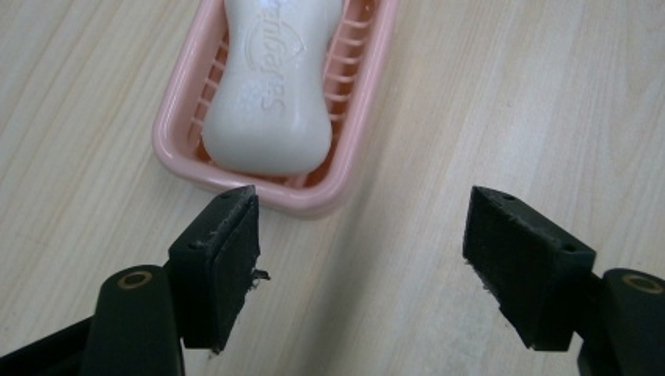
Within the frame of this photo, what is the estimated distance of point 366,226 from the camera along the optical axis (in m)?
0.17

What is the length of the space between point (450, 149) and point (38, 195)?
208 millimetres

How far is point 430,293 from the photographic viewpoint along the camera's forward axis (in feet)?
0.52

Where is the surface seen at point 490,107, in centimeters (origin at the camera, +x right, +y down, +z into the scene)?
(8.0, -4.1, 17.3)

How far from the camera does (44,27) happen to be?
0.18m

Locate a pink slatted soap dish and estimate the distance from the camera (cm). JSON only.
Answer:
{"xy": [314, 201], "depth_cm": 13.5}

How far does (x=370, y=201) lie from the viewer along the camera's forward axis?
0.17 m

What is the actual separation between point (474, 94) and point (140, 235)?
0.18m

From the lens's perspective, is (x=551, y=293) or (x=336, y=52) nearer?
(x=551, y=293)

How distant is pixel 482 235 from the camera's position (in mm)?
92

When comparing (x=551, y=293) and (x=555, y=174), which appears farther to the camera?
(x=555, y=174)

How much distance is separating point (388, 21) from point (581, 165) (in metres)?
0.12

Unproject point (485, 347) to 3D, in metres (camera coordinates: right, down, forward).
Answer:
(0.070, 0.073, 0.156)

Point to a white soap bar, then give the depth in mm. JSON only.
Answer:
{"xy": [270, 86], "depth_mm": 125}

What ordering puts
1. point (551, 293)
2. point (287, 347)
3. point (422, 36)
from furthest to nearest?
point (422, 36), point (287, 347), point (551, 293)

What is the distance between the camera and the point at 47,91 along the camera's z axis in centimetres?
17.8

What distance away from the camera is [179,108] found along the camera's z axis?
146mm

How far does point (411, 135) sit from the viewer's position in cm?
17.2

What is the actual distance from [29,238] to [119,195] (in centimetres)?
4.8
